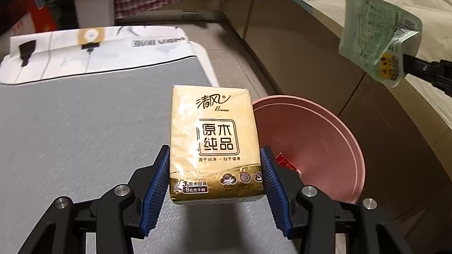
Prompt: gripper aperture needed for the gold tissue pack? Use cm. Round it. Format: JSON
Response: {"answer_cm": 5}

Prompt: Of the gold tissue pack and the pink bin, which has the smaller depth? Format: JSON
Response: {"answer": "gold tissue pack"}

Prompt: Between the pink bin seen at (310, 135) and the gold tissue pack seen at (215, 162), how far is it? Use cm. Round it. Format: JSON
Response: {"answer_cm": 38}

